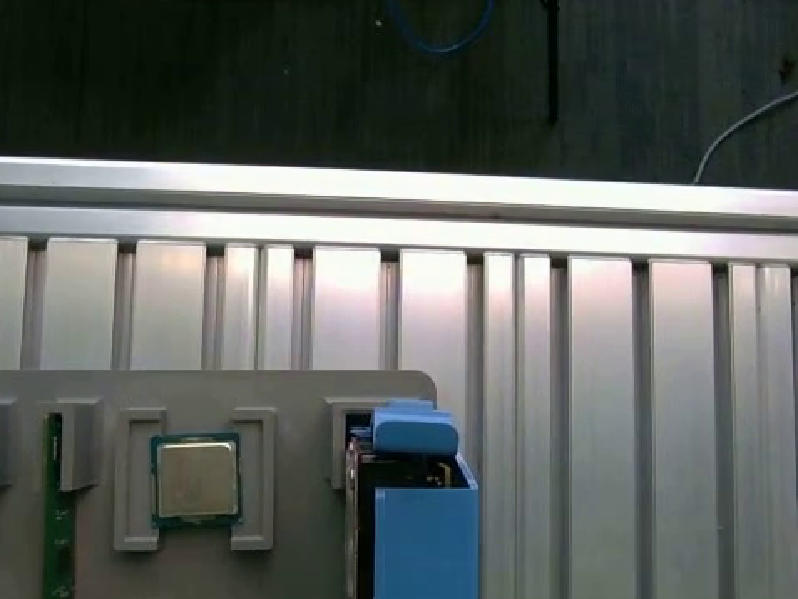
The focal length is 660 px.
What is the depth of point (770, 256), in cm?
31.6
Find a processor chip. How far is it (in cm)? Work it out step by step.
Location: (194, 465)
Edge pixels: (194, 435), (196, 522)
Size in the image = √((196 − 194)² + (522 − 435)²) = 87 px
Physical size ≈ 3.5 cm
Distance from the camera = focal length × physical size ÷ size in the image = 660 × 3.5 ÷ 87 = 26.6 cm
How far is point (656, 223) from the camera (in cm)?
32.1
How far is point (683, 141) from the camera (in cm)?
118.4
